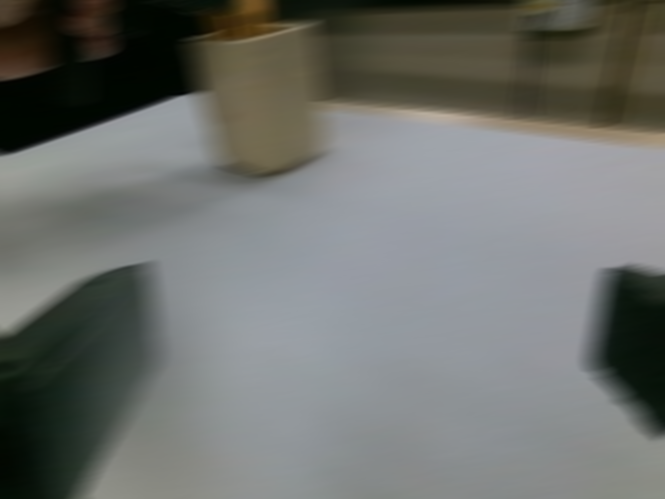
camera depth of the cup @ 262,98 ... 34.5 centimetres.
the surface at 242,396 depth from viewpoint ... 19.1 centimetres.
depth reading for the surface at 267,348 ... 21.4 centimetres.
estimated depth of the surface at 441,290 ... 23.5 centimetres.
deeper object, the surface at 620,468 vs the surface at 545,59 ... The surface at 545,59.
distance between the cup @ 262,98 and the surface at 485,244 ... 19.9 centimetres.
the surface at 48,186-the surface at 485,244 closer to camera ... The surface at 485,244.
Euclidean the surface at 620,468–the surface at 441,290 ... 10.8 centimetres.
